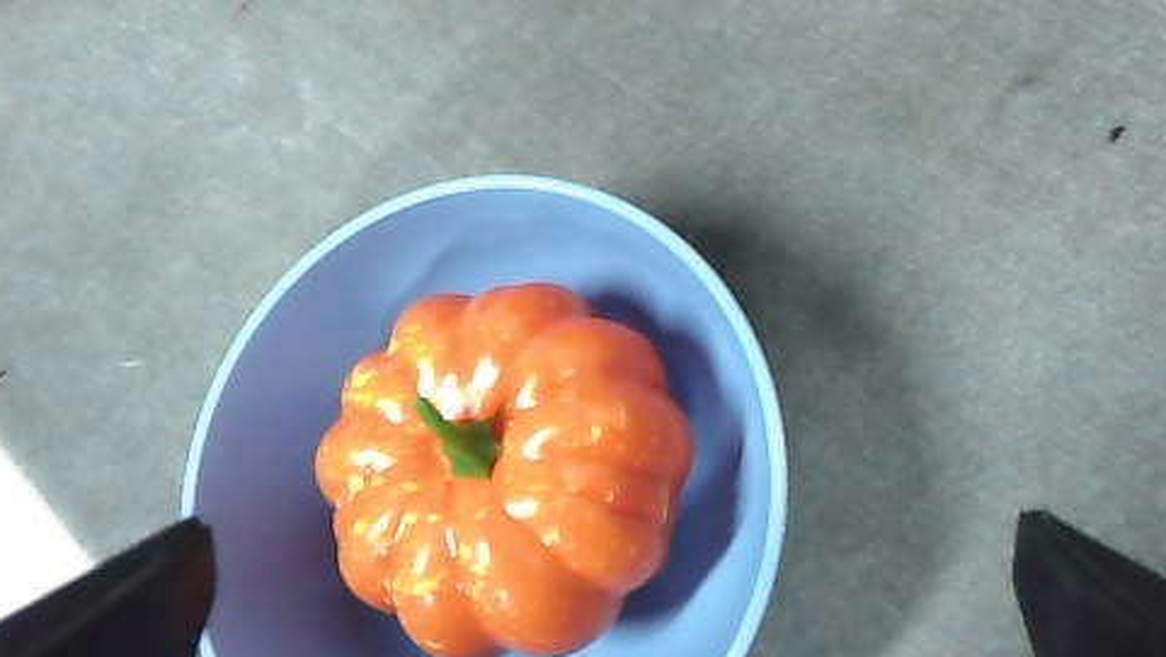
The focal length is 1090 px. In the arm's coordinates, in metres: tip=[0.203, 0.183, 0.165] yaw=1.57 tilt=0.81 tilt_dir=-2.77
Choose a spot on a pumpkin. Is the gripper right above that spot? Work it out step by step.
Pumpkin: at (507, 469)
Going straight down, the gripper lands at: (832, 632)
Offset right in the image ≈ -0.052 m
Offset up in the image ≈ 0.028 m
Image right, in the arm's axes = (cos(yaw), sin(yaw)) = (cos(1.57), sin(1.57)) = (0.001, 1.000)
Image up, in the arm's axes = (-sin(yaw), cos(yaw)) = (-1.000, 0.001)
Move = offset right · image right + offset up · image up = -0.052 · (0.001, 1.000) + 0.028 · (-1.000, 0.001) = (-0.028, -0.052) m
Target = tip + move = (0.203, 0.183) + (-0.028, -0.052) = (0.175, 0.131) m
Length of the move = √((-0.028)² + (-0.052)²) = 0.059 m
Lined up (within 0.02 m)? 0.059 ≥ 0.02, so no
